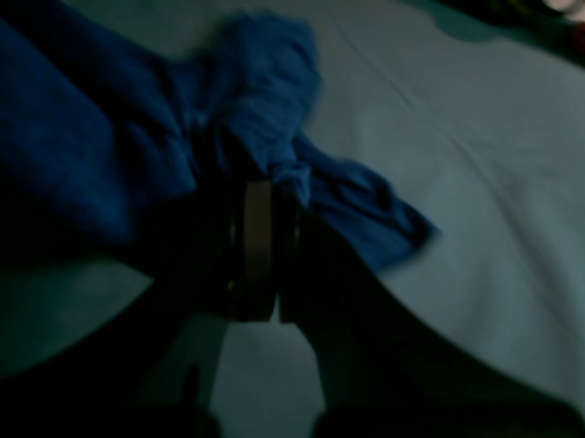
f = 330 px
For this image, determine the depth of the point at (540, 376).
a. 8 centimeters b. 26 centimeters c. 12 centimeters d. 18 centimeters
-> b.
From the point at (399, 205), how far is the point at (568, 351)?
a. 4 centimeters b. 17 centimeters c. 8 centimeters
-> b.
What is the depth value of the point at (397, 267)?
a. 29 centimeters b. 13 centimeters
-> a.
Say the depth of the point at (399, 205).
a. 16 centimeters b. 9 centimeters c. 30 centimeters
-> c.
